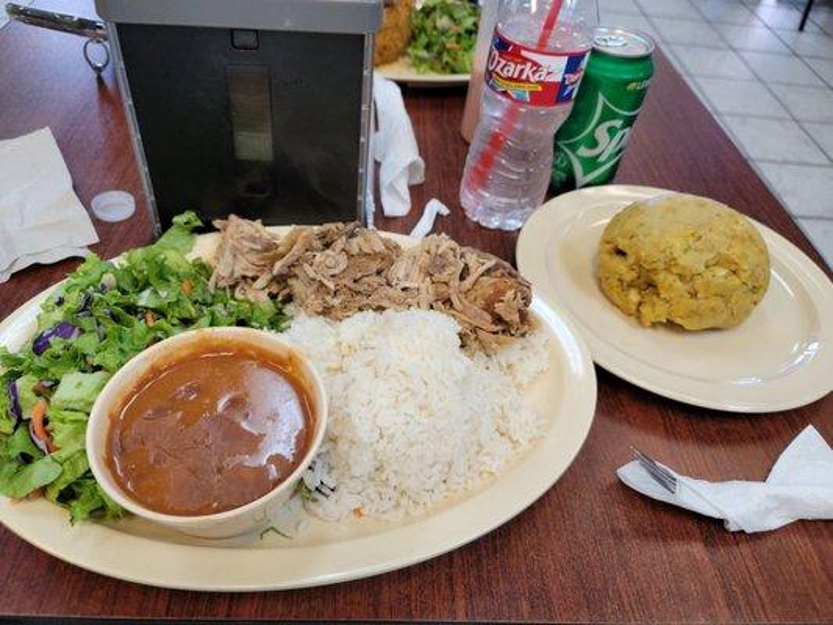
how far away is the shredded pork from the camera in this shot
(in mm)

561

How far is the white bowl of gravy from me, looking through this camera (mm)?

457

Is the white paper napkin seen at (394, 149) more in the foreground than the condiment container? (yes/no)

no

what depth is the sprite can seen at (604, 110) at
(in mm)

644

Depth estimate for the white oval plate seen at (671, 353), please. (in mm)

581

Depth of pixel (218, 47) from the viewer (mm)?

524

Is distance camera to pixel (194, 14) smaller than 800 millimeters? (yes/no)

yes

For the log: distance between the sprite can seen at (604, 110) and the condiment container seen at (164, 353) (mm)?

336

